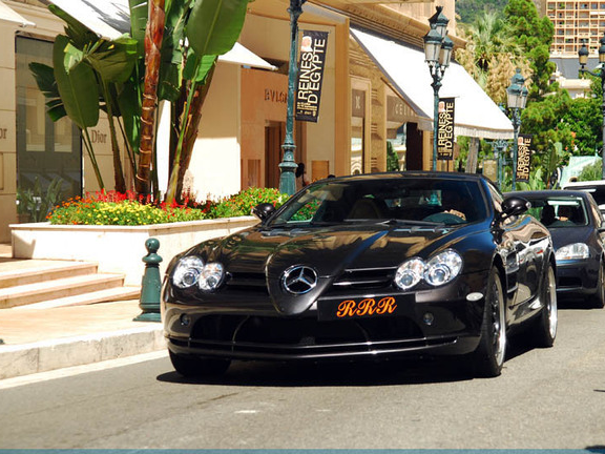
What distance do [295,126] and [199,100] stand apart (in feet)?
41.9

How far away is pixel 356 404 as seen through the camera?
714 cm

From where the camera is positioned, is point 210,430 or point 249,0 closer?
point 210,430

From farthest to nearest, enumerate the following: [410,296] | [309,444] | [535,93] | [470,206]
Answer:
[535,93], [470,206], [410,296], [309,444]

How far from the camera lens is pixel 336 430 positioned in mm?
6281

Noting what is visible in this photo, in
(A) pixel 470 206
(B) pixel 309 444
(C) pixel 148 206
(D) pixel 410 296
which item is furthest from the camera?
(C) pixel 148 206

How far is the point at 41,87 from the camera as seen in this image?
706 inches

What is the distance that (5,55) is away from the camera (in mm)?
19723

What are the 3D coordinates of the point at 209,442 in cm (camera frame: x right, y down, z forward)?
(-46, 107, 595)

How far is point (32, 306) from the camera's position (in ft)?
43.4

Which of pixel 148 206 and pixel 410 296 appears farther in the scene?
pixel 148 206

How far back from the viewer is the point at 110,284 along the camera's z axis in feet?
48.7

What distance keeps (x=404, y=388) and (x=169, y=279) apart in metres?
1.78

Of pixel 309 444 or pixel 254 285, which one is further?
pixel 254 285

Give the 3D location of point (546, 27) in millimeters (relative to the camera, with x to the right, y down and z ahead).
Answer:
(15534, -12661, 76486)

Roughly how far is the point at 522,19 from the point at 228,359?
232 ft

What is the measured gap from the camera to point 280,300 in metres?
7.50

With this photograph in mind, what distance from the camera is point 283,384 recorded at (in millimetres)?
8000

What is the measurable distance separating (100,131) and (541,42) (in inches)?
2291

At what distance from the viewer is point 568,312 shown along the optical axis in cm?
1422

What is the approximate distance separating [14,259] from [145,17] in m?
4.08

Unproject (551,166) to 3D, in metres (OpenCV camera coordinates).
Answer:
(12.69, -3.07, 61.18)

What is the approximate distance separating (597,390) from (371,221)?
2.17 m
